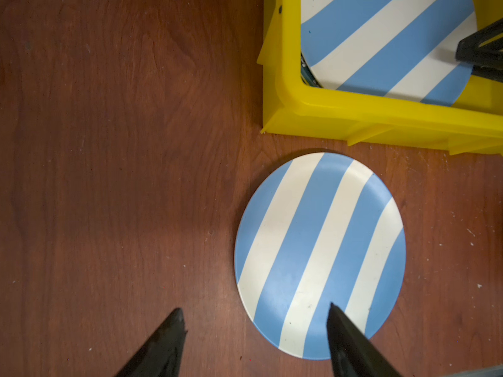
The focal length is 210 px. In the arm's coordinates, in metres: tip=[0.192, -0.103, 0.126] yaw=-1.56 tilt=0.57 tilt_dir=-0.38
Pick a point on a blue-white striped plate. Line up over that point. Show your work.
Blue-white striped plate: at (319, 244)
Going straight down, the gripper lands at: (226, 258)
Error right in the picture ≈ 0.102 m
Error up in the picture ≈ 0.009 m
Picture right, in the arm's axes = (cos(yaw), sin(yaw)) = (cos(-1.56), sin(-1.56)) = (0.011, -1.000)
Picture up, in the arm's axes = (-sin(yaw), cos(yaw)) = (1.000, 0.011)
Move = error right × picture right + error up × picture up = 0.102 × (0.011, -1.000) + 0.009 × (1.000, 0.011) = (0.010, -0.102) m
Target = tip + move = (0.192, -0.103) + (0.010, -0.102) = (0.202, -0.205) m
Distance to move = √(0.010² + (-0.102)²) = 0.102 m
Lined up before moving (within 0.02 m)? 0.102 ≥ 0.02, so no
